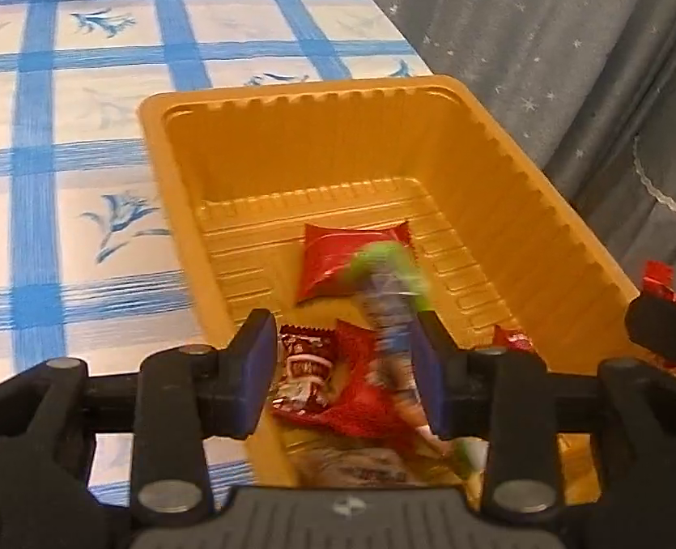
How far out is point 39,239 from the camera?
0.30 meters

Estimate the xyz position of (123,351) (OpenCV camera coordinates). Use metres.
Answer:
(-0.103, 0.039, 0.280)

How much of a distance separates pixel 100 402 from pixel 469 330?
0.27 m

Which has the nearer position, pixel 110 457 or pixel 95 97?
pixel 110 457

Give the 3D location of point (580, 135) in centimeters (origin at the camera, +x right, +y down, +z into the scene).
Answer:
(58.1, -31.9, 134.3)

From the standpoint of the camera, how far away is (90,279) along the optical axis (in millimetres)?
299

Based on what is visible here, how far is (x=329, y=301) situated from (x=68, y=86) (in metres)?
0.24

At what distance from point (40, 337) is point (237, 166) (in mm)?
147

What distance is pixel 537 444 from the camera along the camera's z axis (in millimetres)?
75

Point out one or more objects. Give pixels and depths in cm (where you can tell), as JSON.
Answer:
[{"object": "ribbed orange plastic tray", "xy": [534, 191], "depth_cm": 33.0}, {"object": "blurred green-edged white snack packet", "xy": [393, 312]}]

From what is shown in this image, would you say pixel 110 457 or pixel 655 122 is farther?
pixel 655 122

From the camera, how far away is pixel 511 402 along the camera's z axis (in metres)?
0.09

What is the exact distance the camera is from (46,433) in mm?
74

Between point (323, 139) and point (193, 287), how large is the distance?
15.7 centimetres

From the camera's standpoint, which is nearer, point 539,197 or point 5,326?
point 5,326

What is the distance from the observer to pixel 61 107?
36.8cm

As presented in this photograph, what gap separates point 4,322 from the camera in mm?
269

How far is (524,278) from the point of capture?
341mm
